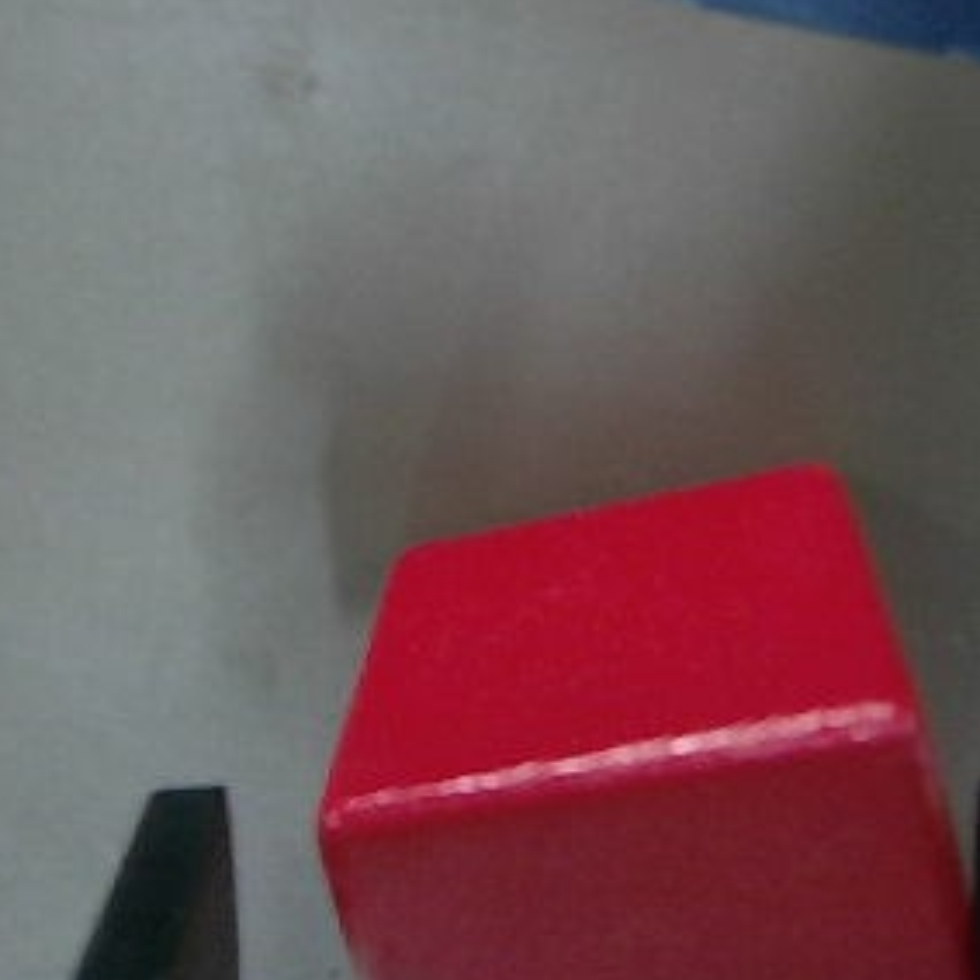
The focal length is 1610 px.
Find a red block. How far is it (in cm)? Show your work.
Position in the image: (642, 860)
Edges: (336, 896), (933, 774)
Span in the image = sqrt((933 - 336)^2 + (896 - 774)^2) = 609 px
True span: about 4.8 cm
Distance from the camera = focal length * true span / span in the image = 1610 * 4.8 / 609 = 12.7 cm
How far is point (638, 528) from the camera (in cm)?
16.1
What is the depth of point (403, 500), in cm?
17.3
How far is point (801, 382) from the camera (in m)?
0.165
